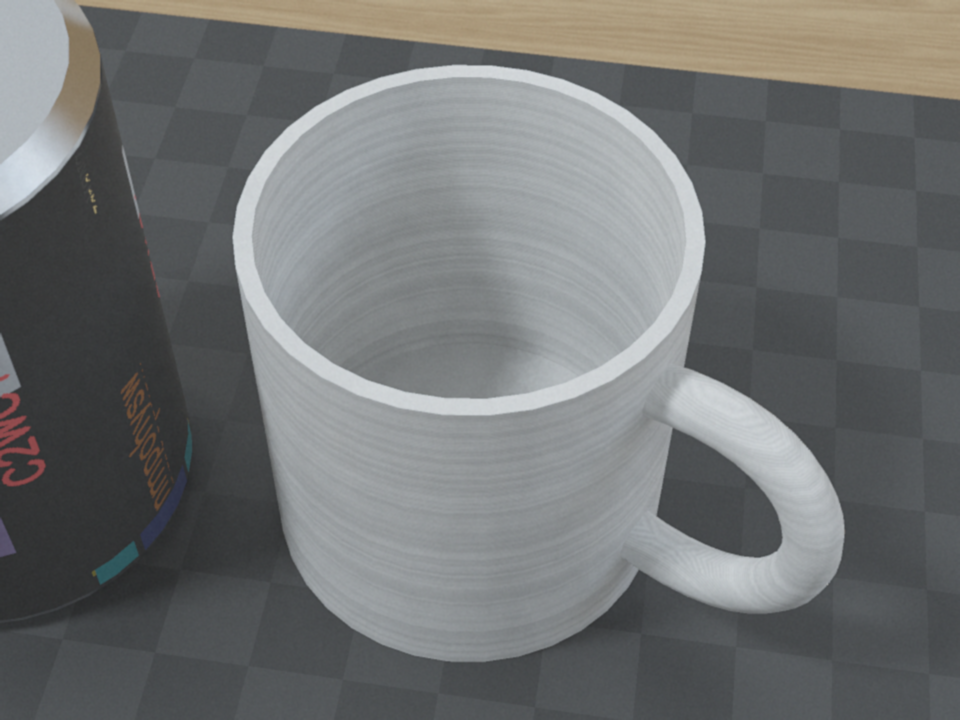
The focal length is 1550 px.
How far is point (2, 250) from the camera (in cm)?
22.6
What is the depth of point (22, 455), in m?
0.259
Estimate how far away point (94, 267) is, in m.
0.247
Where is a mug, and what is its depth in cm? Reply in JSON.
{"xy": [487, 298], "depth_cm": 32.5}
